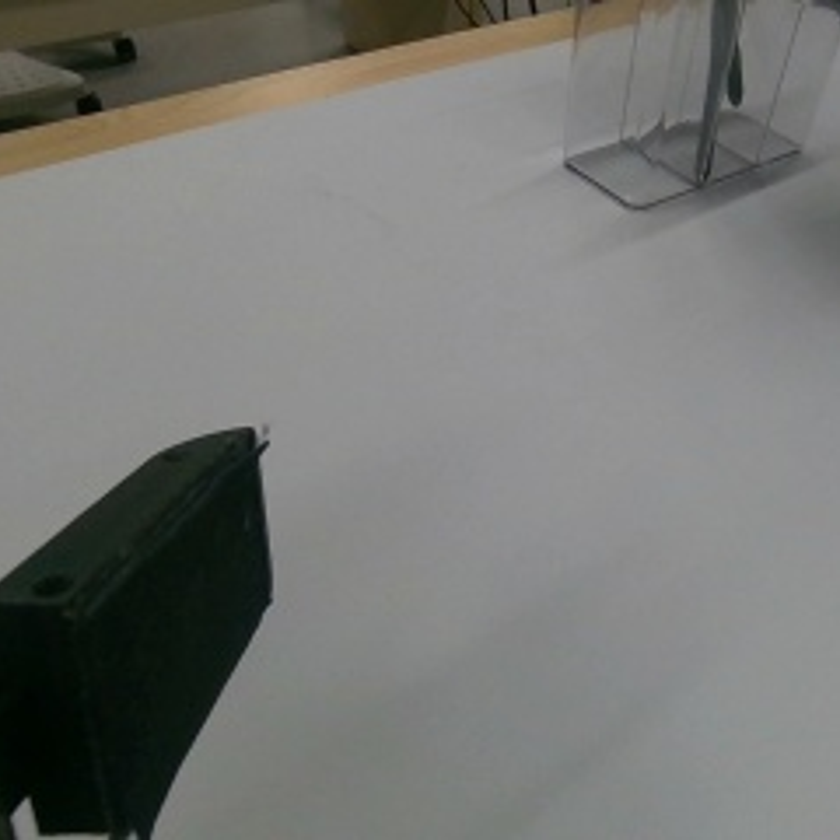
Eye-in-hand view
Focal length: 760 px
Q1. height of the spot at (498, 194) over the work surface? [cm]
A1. 0.0 cm

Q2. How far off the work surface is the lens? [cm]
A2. 19.0 cm

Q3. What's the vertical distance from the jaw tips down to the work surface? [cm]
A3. 10.3 cm

